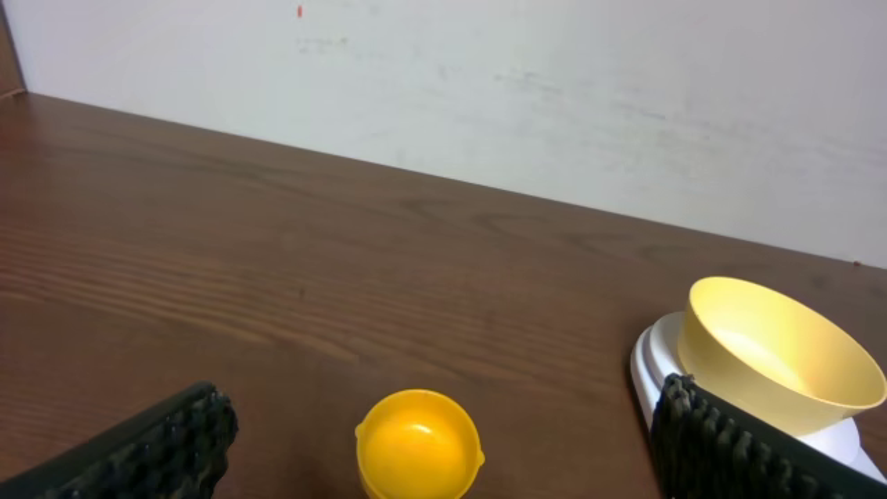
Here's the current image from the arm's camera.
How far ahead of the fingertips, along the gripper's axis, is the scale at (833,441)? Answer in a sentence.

To be level with the scale at (833,441), the gripper must still advance 13.4 cm.

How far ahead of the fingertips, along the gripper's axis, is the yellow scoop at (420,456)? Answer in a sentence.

To be level with the yellow scoop at (420,456), the gripper must still advance 10.5 cm.

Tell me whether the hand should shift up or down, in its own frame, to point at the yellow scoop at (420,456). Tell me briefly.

Shift down.

